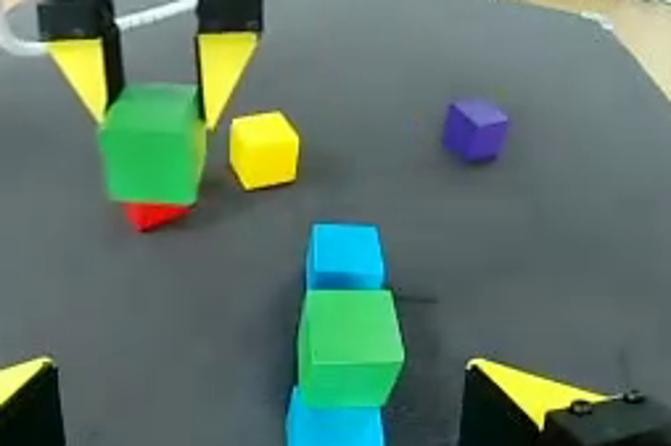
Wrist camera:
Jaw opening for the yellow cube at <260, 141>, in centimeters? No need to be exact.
roughly 4 cm
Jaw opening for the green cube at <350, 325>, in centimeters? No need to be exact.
roughly 3 cm
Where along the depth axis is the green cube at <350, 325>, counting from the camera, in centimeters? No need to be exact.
roughly 17 cm
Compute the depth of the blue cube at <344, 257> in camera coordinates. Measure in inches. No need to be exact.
roughly 9 in
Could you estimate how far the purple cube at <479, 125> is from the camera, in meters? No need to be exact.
roughly 0.34 m
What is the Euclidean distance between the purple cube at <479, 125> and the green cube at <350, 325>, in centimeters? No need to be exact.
roughly 21 cm
